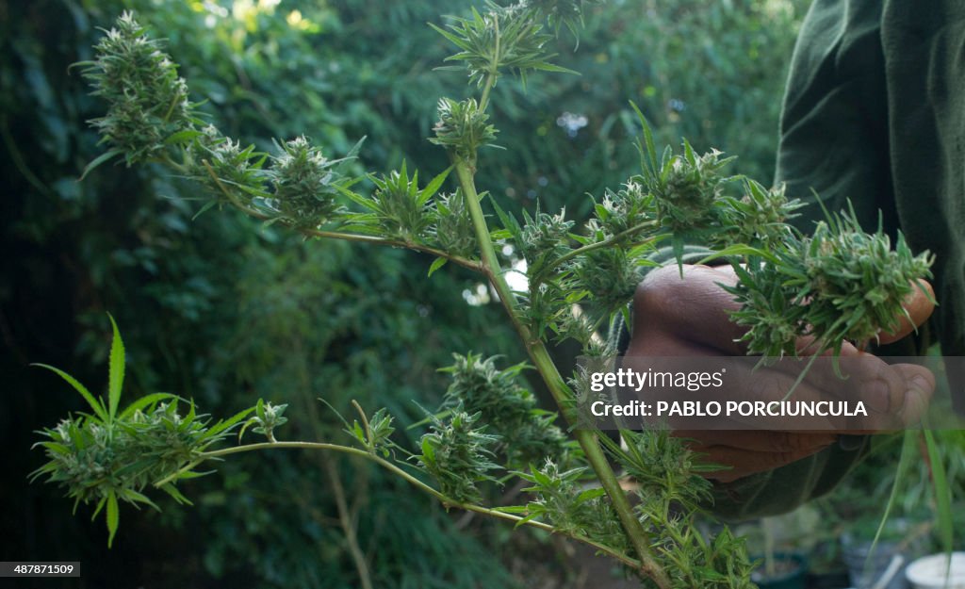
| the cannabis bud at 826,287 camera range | 0.480 metres |
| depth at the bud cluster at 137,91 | 0.602 metres |
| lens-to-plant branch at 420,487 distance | 0.579 metres |
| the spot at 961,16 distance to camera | 0.770 metres |
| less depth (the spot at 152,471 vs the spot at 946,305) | the spot at 152,471 |
